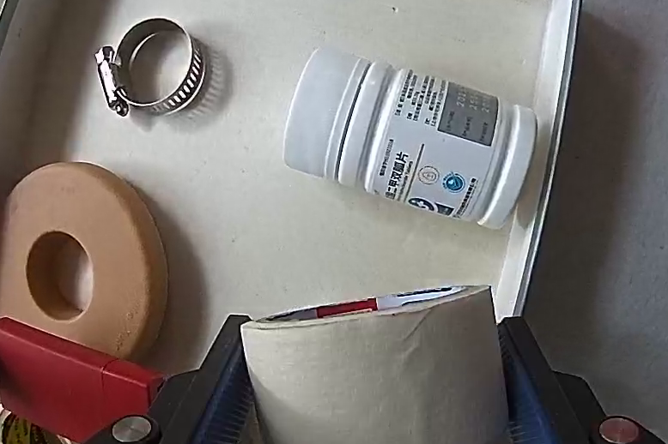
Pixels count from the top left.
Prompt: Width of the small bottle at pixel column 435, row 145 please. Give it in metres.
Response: 0.036

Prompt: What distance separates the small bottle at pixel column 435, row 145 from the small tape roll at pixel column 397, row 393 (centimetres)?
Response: 7.3

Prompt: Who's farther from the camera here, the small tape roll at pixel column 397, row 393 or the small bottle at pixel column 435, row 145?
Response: small bottle

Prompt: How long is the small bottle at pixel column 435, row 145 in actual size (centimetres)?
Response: 6.5

